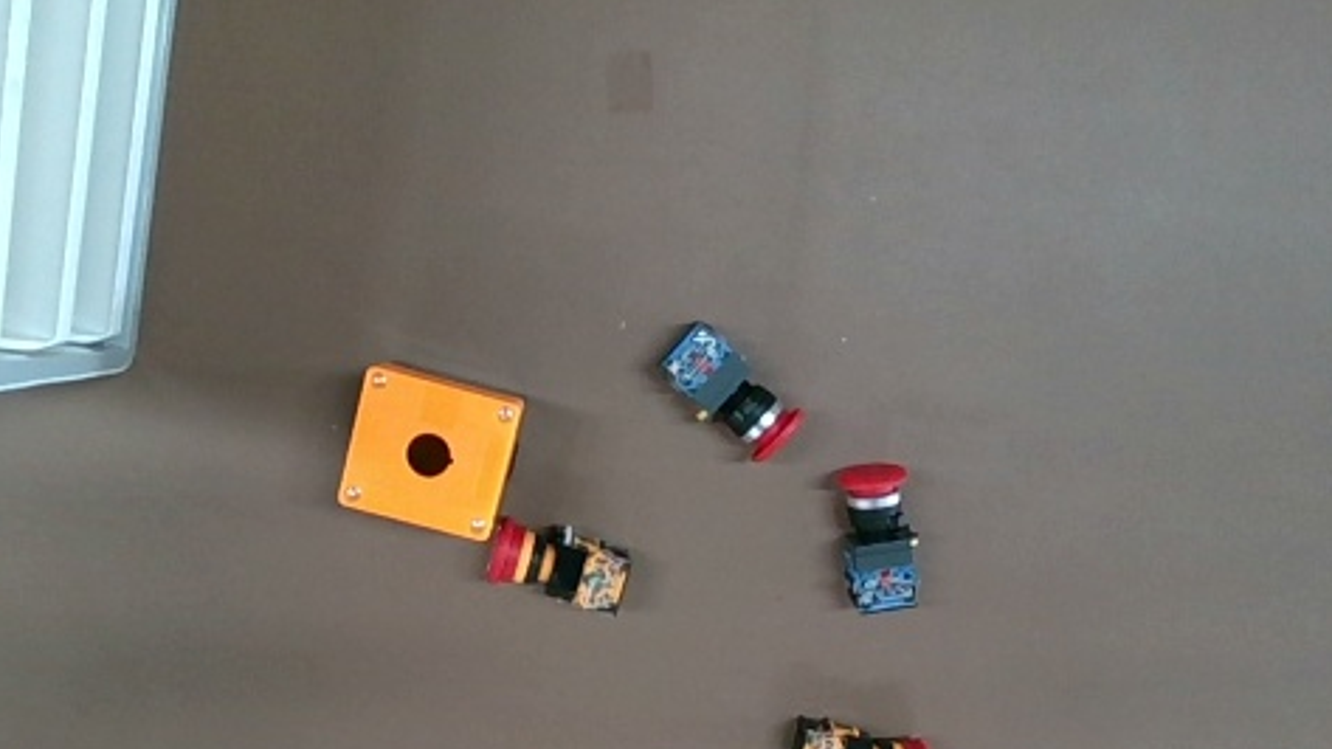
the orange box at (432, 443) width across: 79mm
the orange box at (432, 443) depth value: 547mm
